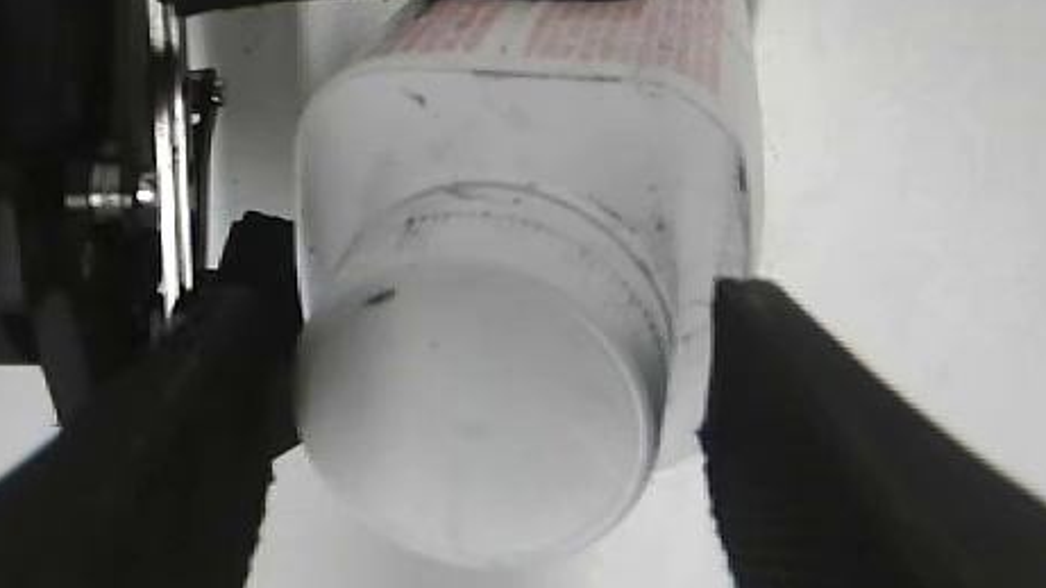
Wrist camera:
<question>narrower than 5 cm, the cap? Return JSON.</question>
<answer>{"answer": true}</answer>
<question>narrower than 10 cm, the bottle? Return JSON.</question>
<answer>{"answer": true}</answer>
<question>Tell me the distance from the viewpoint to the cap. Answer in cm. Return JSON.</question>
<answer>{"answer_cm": 11.1}</answer>
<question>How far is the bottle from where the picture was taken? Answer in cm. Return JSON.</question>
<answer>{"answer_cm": 12.3}</answer>
